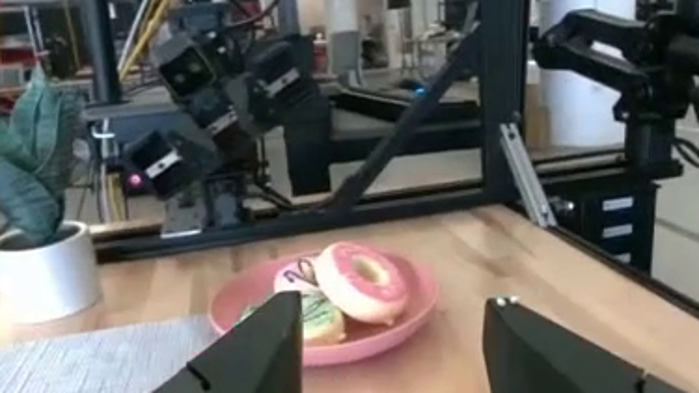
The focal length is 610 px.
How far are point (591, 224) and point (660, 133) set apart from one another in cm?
17.3

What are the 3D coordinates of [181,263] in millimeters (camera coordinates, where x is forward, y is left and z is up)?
(732, 205, -82)

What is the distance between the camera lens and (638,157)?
94.3cm

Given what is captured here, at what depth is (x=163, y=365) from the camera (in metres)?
0.50

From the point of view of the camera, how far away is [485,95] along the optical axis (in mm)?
847

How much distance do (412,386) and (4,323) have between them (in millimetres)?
444

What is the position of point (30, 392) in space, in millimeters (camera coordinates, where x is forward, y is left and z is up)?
(481, 260, -159)

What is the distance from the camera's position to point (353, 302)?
48.6 centimetres

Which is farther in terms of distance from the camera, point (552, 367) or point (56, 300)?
point (56, 300)

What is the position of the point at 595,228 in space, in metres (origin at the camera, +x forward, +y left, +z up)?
(0.942, -0.384, -0.050)

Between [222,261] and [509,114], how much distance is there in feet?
1.45

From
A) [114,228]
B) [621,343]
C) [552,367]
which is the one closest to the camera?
[552,367]

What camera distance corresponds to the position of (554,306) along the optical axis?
53.9 cm

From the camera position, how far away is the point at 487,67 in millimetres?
837

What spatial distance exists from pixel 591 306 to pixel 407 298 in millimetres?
165

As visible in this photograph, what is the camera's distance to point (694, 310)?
512 millimetres

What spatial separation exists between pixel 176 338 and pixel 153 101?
23.0cm

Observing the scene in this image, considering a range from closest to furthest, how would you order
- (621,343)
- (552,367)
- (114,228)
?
(552,367) < (621,343) < (114,228)

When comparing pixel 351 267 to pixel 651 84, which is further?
pixel 651 84

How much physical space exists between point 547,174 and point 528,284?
14.82 inches

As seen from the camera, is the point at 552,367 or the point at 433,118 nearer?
the point at 552,367

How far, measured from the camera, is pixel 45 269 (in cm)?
59.9

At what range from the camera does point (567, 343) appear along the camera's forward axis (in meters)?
0.09
